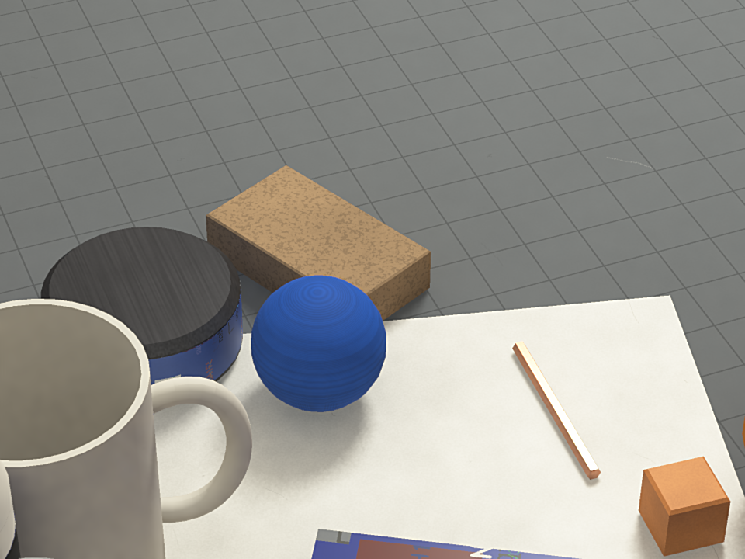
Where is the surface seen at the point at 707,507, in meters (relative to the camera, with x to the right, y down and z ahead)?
(0.129, 0.088, 0.844)

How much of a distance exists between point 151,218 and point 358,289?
15.3 centimetres

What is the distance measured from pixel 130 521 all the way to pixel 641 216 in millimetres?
333

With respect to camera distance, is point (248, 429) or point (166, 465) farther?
point (166, 465)

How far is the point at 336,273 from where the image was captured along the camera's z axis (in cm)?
95.2

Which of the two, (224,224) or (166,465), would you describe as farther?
(224,224)

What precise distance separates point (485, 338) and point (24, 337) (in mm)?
223

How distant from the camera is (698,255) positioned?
99.9 centimetres

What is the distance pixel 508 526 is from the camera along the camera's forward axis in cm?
86.9

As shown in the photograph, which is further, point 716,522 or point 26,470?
point 716,522

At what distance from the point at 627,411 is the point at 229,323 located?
0.172 meters

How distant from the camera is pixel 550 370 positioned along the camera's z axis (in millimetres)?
939

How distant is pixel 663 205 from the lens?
1.027 meters

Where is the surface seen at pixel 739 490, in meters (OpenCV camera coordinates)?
(0.149, 0.085, 0.885)

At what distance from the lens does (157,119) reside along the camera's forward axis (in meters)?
1.077

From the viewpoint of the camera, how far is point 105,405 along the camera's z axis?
2.750 ft

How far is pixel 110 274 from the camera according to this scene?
93.2cm
